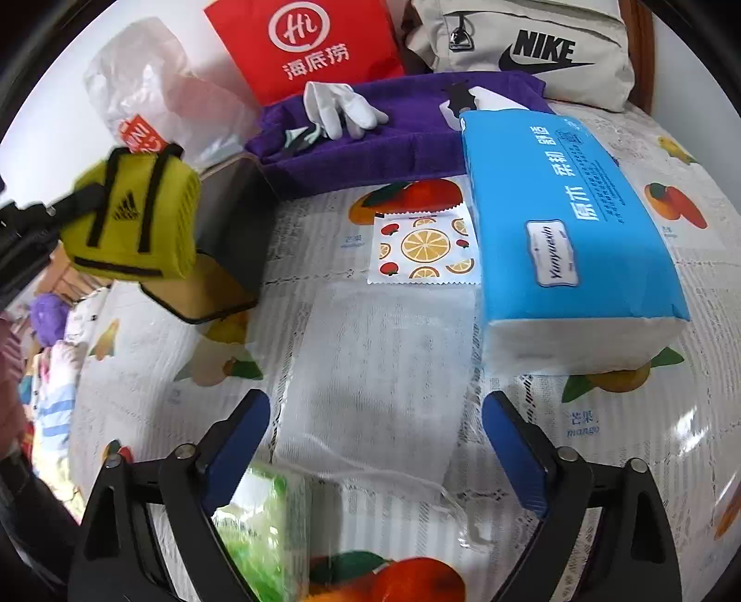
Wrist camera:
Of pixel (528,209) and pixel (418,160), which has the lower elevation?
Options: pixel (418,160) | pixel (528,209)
pixel (418,160)
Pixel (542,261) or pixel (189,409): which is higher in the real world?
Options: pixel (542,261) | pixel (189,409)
pixel (542,261)
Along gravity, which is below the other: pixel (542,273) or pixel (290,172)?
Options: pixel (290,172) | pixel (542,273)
pixel (290,172)
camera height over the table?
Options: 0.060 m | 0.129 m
0.129 m
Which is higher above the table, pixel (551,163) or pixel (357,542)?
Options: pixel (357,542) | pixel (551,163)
pixel (551,163)
